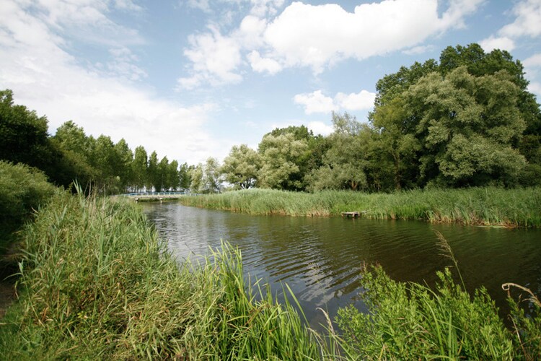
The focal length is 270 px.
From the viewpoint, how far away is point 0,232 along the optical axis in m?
6.28

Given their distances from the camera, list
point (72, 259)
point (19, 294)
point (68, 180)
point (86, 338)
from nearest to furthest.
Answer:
point (86, 338), point (72, 259), point (19, 294), point (68, 180)

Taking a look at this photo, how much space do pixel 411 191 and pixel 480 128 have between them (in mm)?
9071

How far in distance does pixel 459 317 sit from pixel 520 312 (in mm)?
457

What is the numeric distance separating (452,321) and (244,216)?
20.7 metres

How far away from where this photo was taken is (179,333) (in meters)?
3.07

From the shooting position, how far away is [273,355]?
2771 millimetres

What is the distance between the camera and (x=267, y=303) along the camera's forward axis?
3105 mm

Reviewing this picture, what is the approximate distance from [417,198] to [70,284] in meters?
18.7

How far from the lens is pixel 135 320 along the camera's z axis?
308cm

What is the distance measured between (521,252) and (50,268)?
11.9 metres

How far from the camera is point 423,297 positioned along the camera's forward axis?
2.82 meters

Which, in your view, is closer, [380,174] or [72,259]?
[72,259]

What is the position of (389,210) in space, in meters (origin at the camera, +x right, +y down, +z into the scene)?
(8.07, 2.02, 18.22)

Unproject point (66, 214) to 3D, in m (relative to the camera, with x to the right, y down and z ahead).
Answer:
(-4.38, 0.73, 5.77)

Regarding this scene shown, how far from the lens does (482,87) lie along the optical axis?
23016mm

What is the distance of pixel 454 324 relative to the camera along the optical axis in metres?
2.72

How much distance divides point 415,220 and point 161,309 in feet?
55.5

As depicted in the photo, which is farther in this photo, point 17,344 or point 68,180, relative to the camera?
point 68,180

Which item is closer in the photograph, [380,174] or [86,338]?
[86,338]

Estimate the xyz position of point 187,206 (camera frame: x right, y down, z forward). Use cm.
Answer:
(-1215, 384, 3931)

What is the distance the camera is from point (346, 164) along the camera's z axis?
2981cm

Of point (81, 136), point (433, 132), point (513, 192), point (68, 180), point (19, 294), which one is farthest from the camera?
point (81, 136)
